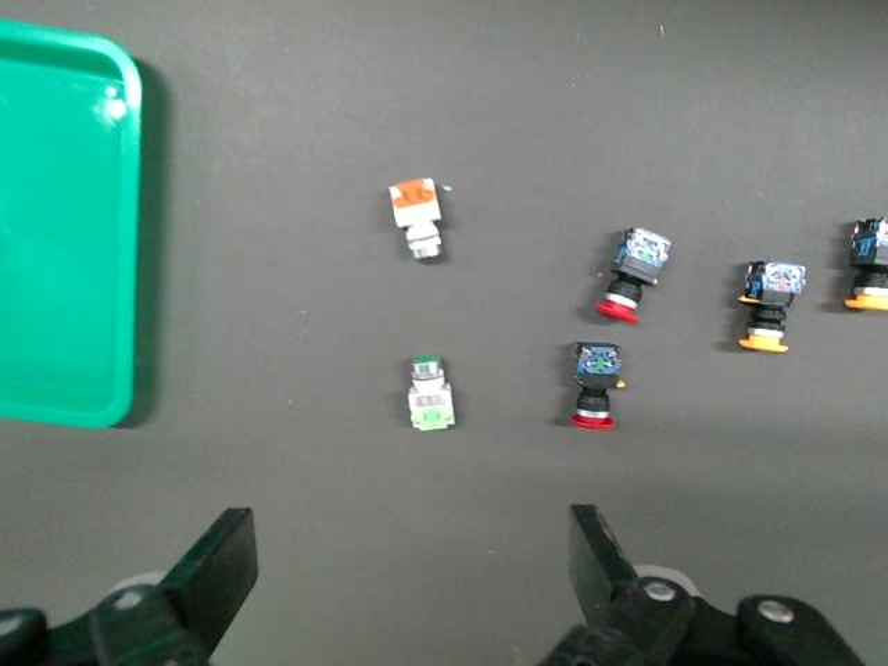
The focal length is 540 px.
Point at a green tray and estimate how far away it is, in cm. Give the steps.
Location: (70, 83)
Opposite edges: (70, 32), (70, 425)
Size in the image = 425 - 32 = 393 px
Physical size ~ 32.9 cm
Distance = focal length * physical size / size in the image = 540 * 32.9 / 393 = 45.2 cm
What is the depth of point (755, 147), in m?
0.462
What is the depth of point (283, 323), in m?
0.493
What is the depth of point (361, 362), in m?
0.500
